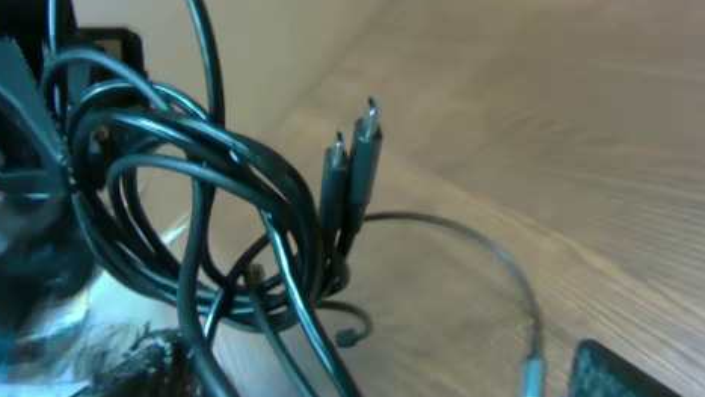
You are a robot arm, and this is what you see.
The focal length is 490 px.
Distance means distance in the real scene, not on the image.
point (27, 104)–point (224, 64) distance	801mm
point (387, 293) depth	549mm
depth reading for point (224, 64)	943mm
